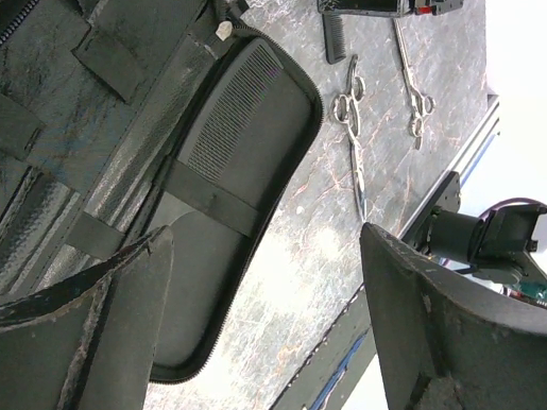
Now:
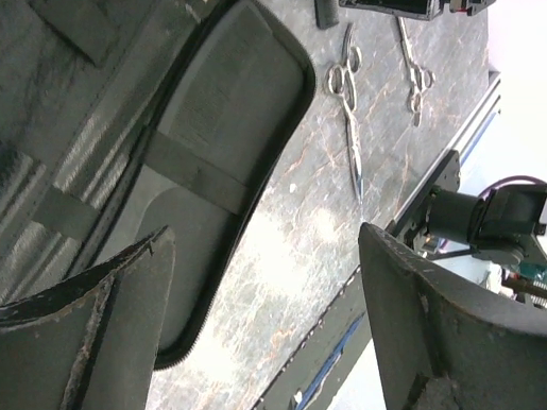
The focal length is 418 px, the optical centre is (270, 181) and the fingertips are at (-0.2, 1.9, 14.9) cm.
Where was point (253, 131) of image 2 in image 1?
[264, 158]
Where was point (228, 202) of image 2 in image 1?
[240, 225]
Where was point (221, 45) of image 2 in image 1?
[236, 79]
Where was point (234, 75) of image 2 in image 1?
[247, 107]
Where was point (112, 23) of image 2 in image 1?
[140, 65]
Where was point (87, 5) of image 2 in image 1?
[120, 50]
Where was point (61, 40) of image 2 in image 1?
[97, 82]
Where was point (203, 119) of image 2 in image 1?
[218, 148]
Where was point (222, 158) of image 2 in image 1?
[235, 184]
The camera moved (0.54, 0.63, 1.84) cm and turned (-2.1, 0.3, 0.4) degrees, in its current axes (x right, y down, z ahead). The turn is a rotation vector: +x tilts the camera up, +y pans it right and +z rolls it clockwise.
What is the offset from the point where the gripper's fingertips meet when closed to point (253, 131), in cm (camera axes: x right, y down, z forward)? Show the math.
Same point in image 1: (264, 158)
Lens distortion: small
Corrected for the turn = (264, 158) rotated by (2.1, -0.3, -0.4) degrees = (262, 143)
Shift in y = 143 - 131 = 12 px
Pixels from centre = 143 - 181 = -38 px
Depth = (focal length * move down - pixels from centre * move ahead) / shift = (418 * 0.63 - (-38) * 1.84) / 12 = (263.34 - (-69.92)) / 12 = 333.26 / 12 = 27.8 cm
Right of the camera = (x - centre x) * depth / focal length = (253 - 270) * 27.8 / 418 = -1.1 cm
Down from the camera = (y - centre y) * depth / focal length = (131 - 181) * 27.8 / 418 = -3.3 cm
From the fingertips = (right, down, depth) - fingertips = (-1.1, -3.3, 27.8) - (-0.2, 1.9, 14.9) = (-0.9, -5.2, 12.9) cm
Would closing now pinch that exact spot? no
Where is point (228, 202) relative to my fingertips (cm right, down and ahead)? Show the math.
Same point in image 1: (240, 225)
Lens distortion: small, but there's too little parallax to triangulate reliably
Estimated depth ≈ 25.9 cm
Right of the camera = (x - centre x) * depth / focal length = (228 - 270) * 25.9 / 418 = -2.6 cm
Down from the camera = (y - centre y) * depth / focal length = (202 - 181) * 25.9 / 418 = 1.3 cm
From the fingertips = (right, down, depth) - fingertips = (-2.6, 1.3, 25.9) - (-0.2, 1.9, 14.9) = (-2.4, -0.6, 11.0) cm
Would closing now pinch that exact spot? no
